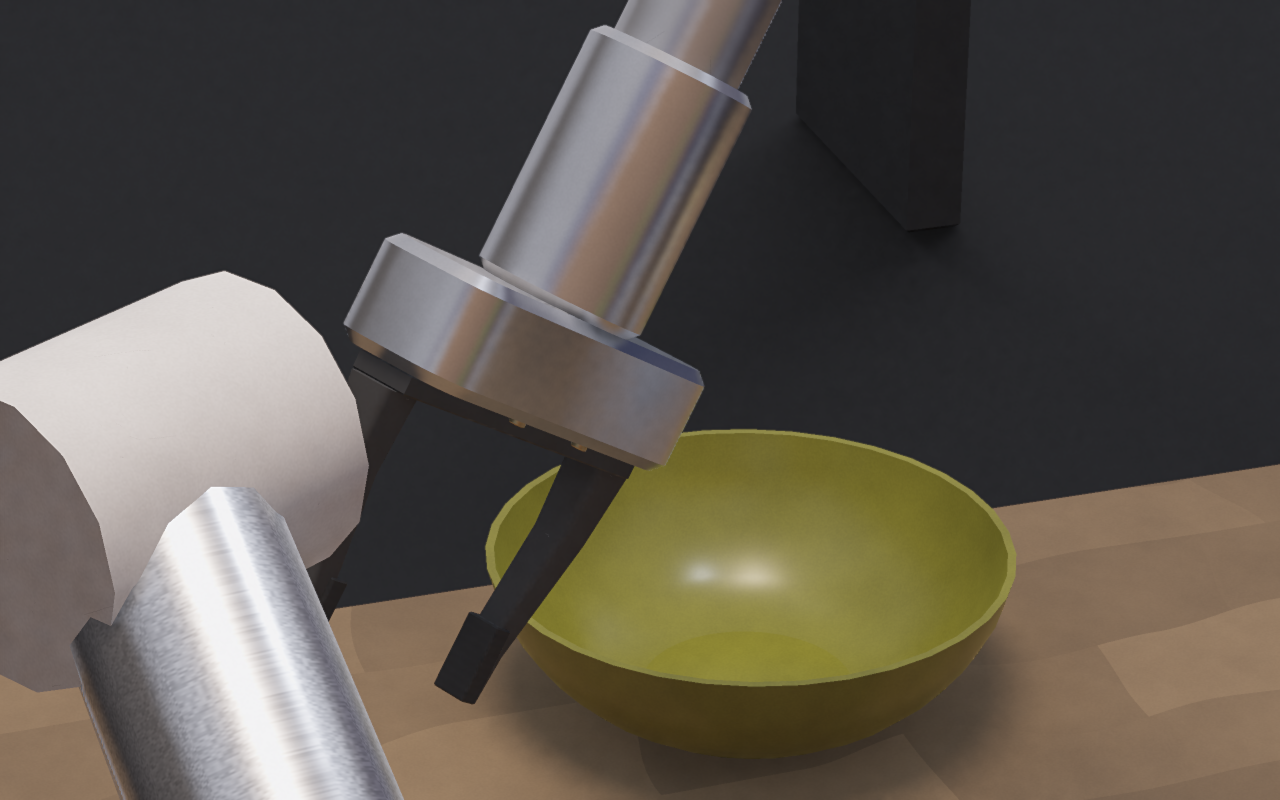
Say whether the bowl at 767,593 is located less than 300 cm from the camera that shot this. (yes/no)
Yes
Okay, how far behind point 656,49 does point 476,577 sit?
Approximately 199 cm
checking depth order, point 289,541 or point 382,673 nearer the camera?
Point 289,541
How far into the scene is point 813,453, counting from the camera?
Approximately 150 cm
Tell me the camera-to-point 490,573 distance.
Approximately 140 cm
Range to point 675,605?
Approximately 149 cm
